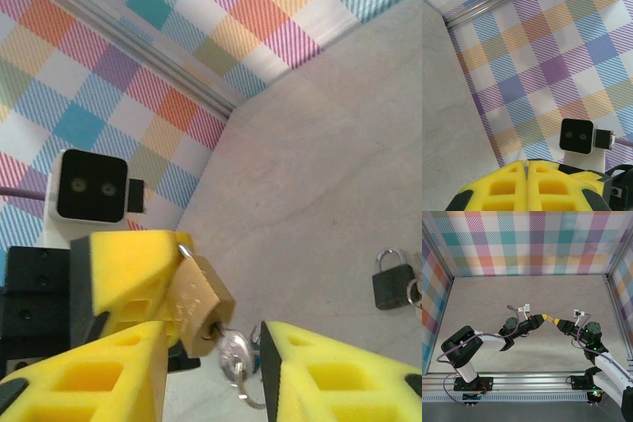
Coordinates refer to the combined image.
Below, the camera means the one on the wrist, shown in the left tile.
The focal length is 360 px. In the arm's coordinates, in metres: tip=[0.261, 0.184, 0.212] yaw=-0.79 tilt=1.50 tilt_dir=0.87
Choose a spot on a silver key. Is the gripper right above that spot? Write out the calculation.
Silver key: at (234, 352)
Spot straight below the gripper: (250, 357)
Offset right in the image: about -0.006 m
Offset up in the image: about 0.005 m
Image right, in the arm's axes = (cos(yaw), sin(yaw)) = (cos(-0.79), sin(-0.79)) = (0.704, -0.710)
Image up, in the arm's axes = (-sin(yaw), cos(yaw)) = (0.710, 0.704)
Move = offset right * image right + offset up * image up = -0.006 * (0.704, -0.710) + 0.005 * (0.710, 0.704) = (-0.001, 0.008) m
Target = tip + move = (0.261, 0.184) + (-0.001, 0.008) = (0.260, 0.192) m
Length of the move = sqrt((-0.001)^2 + 0.008^2) = 0.008 m
Lined up (within 0.02 m)? 0.008 < 0.02, so yes
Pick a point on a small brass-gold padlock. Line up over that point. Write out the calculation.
Small brass-gold padlock: at (198, 299)
Spot straight below the gripper: (250, 357)
Offset right in the image: about -0.009 m
Offset up in the image: about 0.020 m
Image right, in the arm's axes = (cos(yaw), sin(yaw)) = (cos(-0.79), sin(-0.79)) = (0.704, -0.710)
Image up, in the arm's axes = (-sin(yaw), cos(yaw)) = (0.710, 0.704)
Move = offset right * image right + offset up * image up = -0.009 * (0.704, -0.710) + 0.020 * (0.710, 0.704) = (0.008, 0.020) m
Target = tip + move = (0.261, 0.184) + (0.008, 0.020) = (0.269, 0.204) m
Length of the move = sqrt(0.008^2 + 0.020^2) = 0.022 m
Lined up before moving (within 0.02 m)? 0.022 >= 0.02, so no
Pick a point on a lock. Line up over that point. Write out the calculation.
Lock: at (392, 290)
Spot straight below the gripper: (250, 357)
Offset right in the image: about -0.013 m (measured in the arm's xy plane; from this camera angle, the point appears right of the landing spot)
Offset up in the image: about 0.134 m
Image right, in the arm's axes = (cos(yaw), sin(yaw)) = (cos(-0.79), sin(-0.79)) = (0.704, -0.710)
Image up, in the arm's axes = (-sin(yaw), cos(yaw)) = (0.710, 0.704)
Move = offset right * image right + offset up * image up = -0.013 * (0.704, -0.710) + 0.134 * (0.710, 0.704) = (0.086, 0.104) m
Target = tip + move = (0.261, 0.184) + (0.086, 0.104) = (0.347, 0.288) m
Length of the move = sqrt(0.086^2 + 0.104^2) = 0.135 m
Lined up before moving (within 0.02 m)? 0.135 >= 0.02, so no
